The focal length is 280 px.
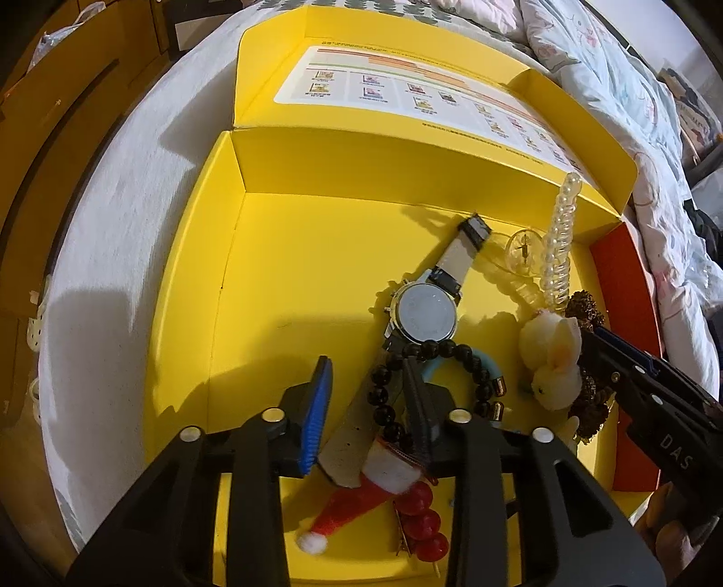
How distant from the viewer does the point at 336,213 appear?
0.170m

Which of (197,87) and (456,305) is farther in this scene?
(197,87)

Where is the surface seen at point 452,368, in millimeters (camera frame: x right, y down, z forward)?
(49, 40, 144)

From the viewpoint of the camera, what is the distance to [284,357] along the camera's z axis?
13.5 centimetres

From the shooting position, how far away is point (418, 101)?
0.160 m

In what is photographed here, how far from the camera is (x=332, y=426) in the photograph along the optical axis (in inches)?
4.94

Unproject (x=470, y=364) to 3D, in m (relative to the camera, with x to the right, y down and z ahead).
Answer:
(0.056, 0.036, 0.135)

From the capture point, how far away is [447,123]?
152 mm

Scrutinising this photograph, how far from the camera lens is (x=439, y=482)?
4.75 inches

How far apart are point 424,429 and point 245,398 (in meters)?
0.093

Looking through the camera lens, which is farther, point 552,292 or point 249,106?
point 552,292

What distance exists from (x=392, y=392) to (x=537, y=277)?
14.0cm

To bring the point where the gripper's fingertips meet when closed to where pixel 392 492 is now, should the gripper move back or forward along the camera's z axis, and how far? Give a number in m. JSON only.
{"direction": "back", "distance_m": 0.034}

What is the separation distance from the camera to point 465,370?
14.3 centimetres

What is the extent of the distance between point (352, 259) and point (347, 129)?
74 mm

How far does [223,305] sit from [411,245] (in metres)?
0.117

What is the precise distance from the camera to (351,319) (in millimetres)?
148

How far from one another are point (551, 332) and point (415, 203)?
120 millimetres

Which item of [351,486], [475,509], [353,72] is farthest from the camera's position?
[353,72]

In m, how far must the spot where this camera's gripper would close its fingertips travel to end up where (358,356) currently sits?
0.012

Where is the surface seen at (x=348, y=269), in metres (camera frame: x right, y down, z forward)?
(-0.008, -0.015, 0.158)

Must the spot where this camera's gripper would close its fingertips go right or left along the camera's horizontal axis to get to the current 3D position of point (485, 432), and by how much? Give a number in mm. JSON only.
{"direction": "right", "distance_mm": 35}

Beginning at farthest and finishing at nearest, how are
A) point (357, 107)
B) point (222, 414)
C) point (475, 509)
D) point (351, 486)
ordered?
1. point (357, 107)
2. point (222, 414)
3. point (351, 486)
4. point (475, 509)

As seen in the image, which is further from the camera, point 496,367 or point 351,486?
point 496,367

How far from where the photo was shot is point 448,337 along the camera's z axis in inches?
5.48

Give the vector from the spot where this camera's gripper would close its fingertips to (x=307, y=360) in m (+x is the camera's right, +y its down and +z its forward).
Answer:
(-0.028, -0.002, 0.006)
